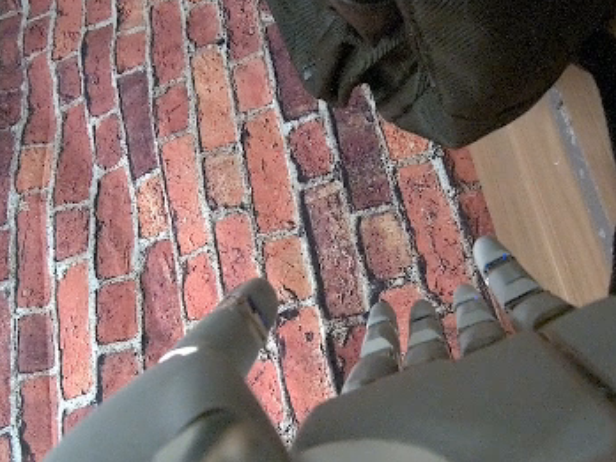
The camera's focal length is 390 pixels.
**Question:** Does pixel (317, 48) sit beyond the 550 millimeters mark from the camera? Answer yes or no.
**Answer:** No.

**Question:** How far does pixel (147, 250) lie from the point of view of this shot in millimetres? Roughly is fine.
**Answer:** 647 millimeters.

**Question:** How far does the camera sit from pixel (126, 82) in millimetres? Roughly is fine.
**Answer:** 763 millimeters.

**Question:** More than 2000 millimeters between the camera and pixel (172, 25)? Answer yes or no.
**Answer:** No.

**Question:** So which is further, pixel (353, 126) or pixel (542, 52)?
**Answer:** Pixel (353, 126).

**Question:** Between pixel (317, 48) and pixel (172, 25), how far is it in millimetres? Roughly is fine.
**Answer:** 619 millimeters.

